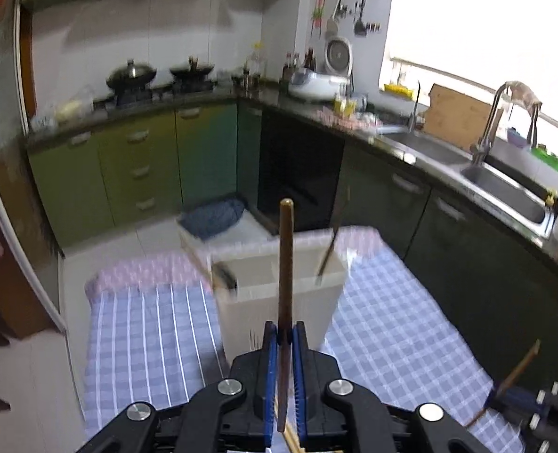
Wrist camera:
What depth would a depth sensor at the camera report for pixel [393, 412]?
6.5 cm
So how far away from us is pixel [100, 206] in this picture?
150.4 cm
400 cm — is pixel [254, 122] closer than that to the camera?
Yes
